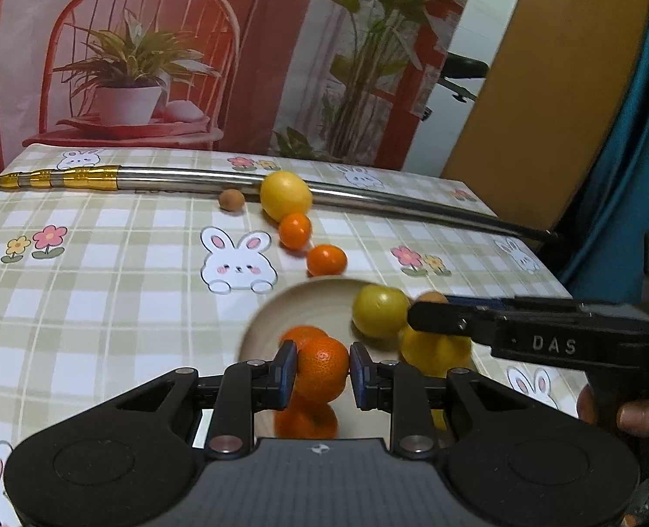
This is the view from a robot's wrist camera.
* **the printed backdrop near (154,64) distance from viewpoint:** 46 cm
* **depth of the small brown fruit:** 34 cm
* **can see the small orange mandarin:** yes
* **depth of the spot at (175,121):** 56 cm
